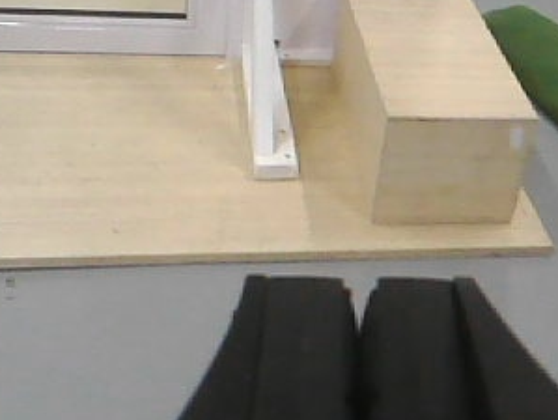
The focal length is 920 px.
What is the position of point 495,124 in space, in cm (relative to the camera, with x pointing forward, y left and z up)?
(139.0, -33.2, 13.1)

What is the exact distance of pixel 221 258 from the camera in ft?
4.67

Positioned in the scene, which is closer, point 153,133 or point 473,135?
point 473,135

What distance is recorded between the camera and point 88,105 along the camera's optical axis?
1.70 meters

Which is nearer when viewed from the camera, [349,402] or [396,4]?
[349,402]

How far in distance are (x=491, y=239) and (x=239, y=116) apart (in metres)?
0.52

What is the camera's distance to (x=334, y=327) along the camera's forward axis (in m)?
0.12

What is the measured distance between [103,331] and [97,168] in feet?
1.11

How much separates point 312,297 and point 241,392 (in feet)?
0.07

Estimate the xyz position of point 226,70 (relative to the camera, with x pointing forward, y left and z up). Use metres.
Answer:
(1.827, 0.106, 0.279)

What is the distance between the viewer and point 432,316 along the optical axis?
128 mm

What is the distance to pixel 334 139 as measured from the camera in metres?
1.67

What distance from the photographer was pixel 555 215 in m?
1.57

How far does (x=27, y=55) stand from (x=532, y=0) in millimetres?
1213

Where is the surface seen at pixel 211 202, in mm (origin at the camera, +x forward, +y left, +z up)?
(1509, 108, 13)

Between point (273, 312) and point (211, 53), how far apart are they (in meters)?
1.76

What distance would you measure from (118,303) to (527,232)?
0.66 meters

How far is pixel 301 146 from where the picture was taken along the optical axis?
1.64 meters

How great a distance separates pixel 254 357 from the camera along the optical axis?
12.0 cm

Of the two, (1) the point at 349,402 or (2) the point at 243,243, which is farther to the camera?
(2) the point at 243,243

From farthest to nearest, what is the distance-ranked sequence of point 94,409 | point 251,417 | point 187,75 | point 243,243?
point 187,75
point 243,243
point 94,409
point 251,417

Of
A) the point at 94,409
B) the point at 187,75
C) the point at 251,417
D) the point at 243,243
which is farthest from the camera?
the point at 187,75

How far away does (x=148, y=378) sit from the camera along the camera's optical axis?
1.26m
